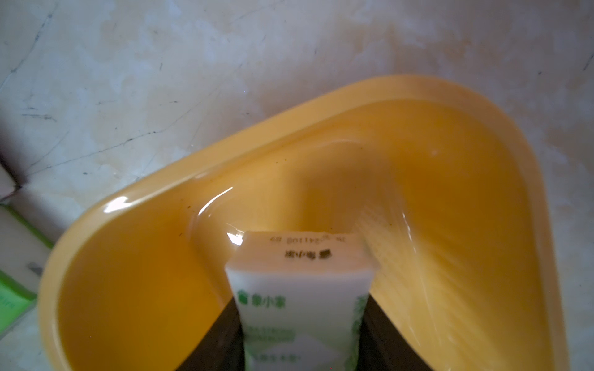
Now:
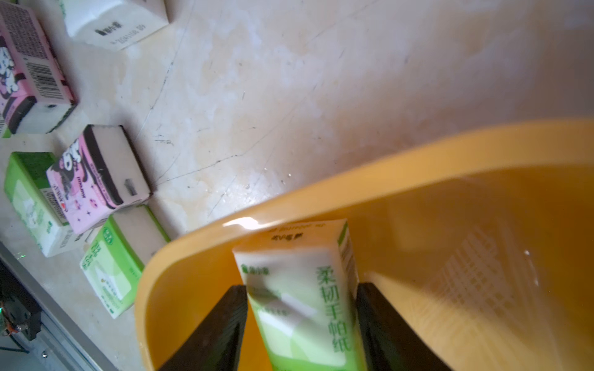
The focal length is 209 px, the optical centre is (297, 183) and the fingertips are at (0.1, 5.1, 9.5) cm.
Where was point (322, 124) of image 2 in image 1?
[250, 101]
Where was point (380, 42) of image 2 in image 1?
[295, 33]
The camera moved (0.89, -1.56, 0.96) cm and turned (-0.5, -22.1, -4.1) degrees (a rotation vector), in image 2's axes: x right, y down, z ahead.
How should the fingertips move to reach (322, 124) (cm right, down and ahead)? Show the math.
Match in image 1: (250, 101)
Lens distortion: small
Without the rotation = (250, 101) rotated by (0.5, 22.1, 4.1) degrees = (338, 99)
Shift in y = 99 - 124 = -25 px
Pixels from centre = 99 - 183 = -84 px
Depth = (focal length × move down - pixels from centre × move ahead) / shift = (209 × (-1.56) - (-84) × 0.96) / (-25) = (-326.04 - (-80.64)) / (-25) = -245.4 / (-25) = 9.8 cm
Right of the camera ≈ 1.2 cm
Down from the camera ≈ -2.6 cm
Offset = (right, down, depth) - fingertips = (1.2, -2.6, 9.8) - (0.1, 5.1, 9.5) = (1.1, -7.7, 0.3) cm
Would the fingertips close on that exact spot? no
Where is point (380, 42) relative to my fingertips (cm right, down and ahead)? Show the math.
Match in image 1: (295, 33)
Lens distortion: small, but non-square pixels can throw off triangulation
Depth by eye ≈ 8.9 cm
Right of the camera ≈ 3.5 cm
Down from the camera ≈ -5.6 cm
Offset = (right, down, depth) - fingertips = (3.5, -5.6, 8.9) - (0.1, 5.1, 9.5) = (3.4, -10.7, -0.6) cm
Would the fingertips close on that exact spot? no
